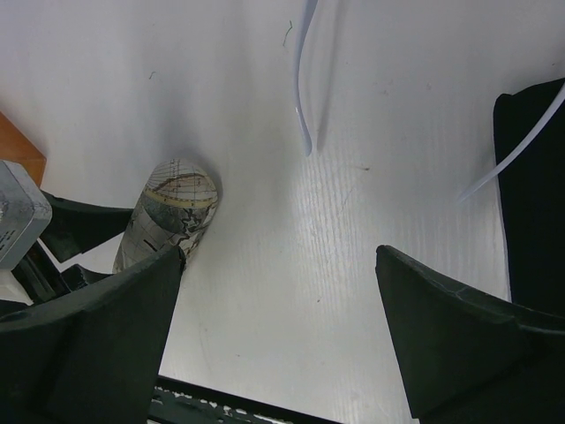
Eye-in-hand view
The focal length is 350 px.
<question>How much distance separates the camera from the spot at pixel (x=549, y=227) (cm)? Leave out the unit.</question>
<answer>18.1</answer>
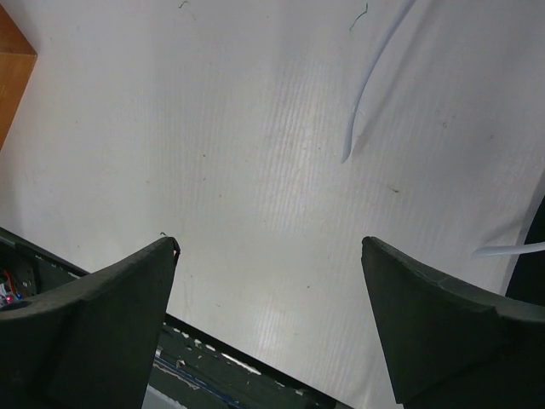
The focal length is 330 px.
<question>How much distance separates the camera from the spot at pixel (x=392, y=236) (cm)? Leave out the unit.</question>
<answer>23.3</answer>
